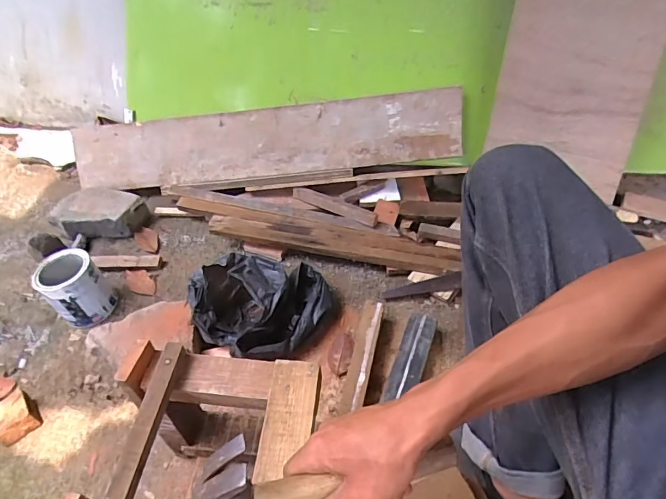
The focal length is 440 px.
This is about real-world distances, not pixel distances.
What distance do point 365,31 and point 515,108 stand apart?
1.313ft

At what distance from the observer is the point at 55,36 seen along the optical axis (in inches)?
49.69

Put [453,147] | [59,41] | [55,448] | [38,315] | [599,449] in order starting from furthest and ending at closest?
1. [59,41]
2. [453,147]
3. [38,315]
4. [55,448]
5. [599,449]

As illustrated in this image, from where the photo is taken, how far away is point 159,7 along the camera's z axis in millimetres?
1141

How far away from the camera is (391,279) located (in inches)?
37.61

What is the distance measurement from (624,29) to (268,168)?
0.863 meters

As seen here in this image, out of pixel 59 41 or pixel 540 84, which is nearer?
pixel 540 84

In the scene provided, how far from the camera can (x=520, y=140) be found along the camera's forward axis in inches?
40.14

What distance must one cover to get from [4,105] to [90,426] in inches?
47.08

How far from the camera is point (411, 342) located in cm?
80.5

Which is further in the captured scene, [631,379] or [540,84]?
[540,84]

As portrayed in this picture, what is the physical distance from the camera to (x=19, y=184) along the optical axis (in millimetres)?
1227

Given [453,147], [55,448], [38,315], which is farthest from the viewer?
[453,147]

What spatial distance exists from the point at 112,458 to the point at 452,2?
3.904ft

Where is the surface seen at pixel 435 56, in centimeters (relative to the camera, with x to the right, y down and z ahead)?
(26.8, -50.3, 113.7)

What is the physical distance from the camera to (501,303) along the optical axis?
48.1 cm

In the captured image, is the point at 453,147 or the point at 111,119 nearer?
the point at 453,147

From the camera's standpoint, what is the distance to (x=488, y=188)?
0.471 m

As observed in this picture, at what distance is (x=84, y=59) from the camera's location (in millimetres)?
1306

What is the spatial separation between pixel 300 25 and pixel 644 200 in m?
0.931

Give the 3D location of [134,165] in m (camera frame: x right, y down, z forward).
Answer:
(-0.521, -0.219, 1.142)

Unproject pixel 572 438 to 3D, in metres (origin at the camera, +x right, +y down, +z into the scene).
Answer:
(0.204, 0.161, 0.371)

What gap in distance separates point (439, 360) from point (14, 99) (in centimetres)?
150.4
